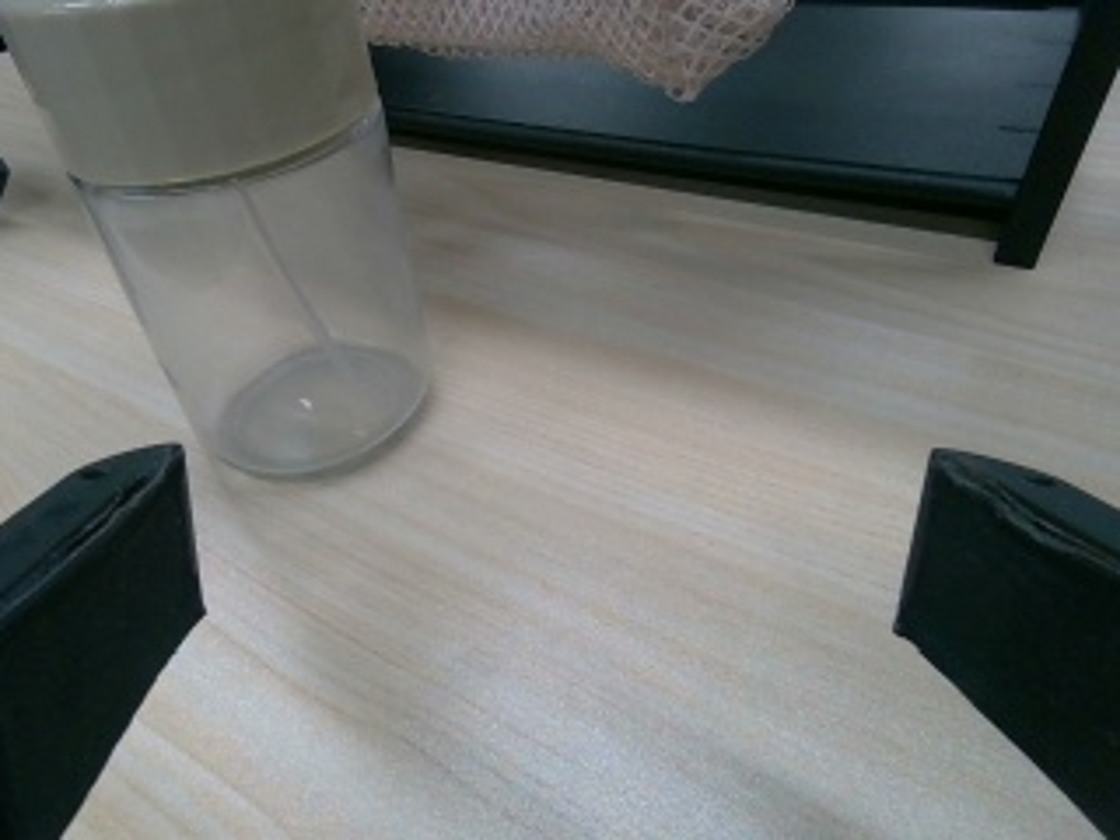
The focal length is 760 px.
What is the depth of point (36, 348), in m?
0.245
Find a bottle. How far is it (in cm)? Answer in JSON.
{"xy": [204, 96], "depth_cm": 12.3}
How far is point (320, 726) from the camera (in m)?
0.142
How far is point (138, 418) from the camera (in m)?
0.213
